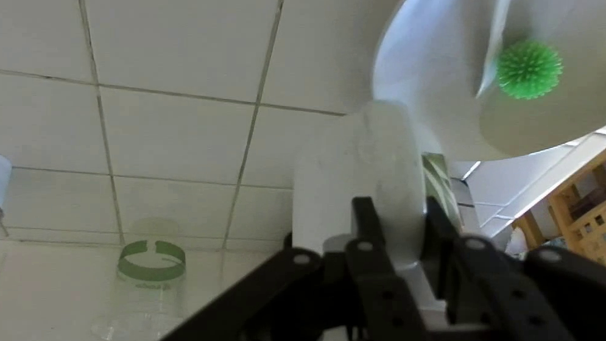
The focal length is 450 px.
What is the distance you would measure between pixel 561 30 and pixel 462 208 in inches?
7.08

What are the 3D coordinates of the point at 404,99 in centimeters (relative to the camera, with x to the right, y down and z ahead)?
(7.3, -5.1, 31.7)

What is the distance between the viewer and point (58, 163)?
379 mm

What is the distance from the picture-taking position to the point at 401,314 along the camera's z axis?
0.298 feet

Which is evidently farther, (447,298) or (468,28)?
(468,28)

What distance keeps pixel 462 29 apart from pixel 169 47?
0.187m

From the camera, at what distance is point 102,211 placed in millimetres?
447

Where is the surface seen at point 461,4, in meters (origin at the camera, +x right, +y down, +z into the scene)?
(0.095, -0.100, 0.266)

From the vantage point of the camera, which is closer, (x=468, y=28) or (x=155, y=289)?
(x=468, y=28)

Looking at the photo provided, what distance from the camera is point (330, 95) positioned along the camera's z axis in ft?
1.091

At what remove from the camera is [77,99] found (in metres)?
0.319

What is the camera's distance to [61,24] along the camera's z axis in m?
0.268

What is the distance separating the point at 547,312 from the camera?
0.091m

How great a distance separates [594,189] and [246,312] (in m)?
1.820

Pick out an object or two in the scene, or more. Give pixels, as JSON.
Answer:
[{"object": "green band", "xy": [151, 262]}]

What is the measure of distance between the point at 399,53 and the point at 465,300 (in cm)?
19.6

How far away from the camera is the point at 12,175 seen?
1.272 ft

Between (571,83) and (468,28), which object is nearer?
(468,28)
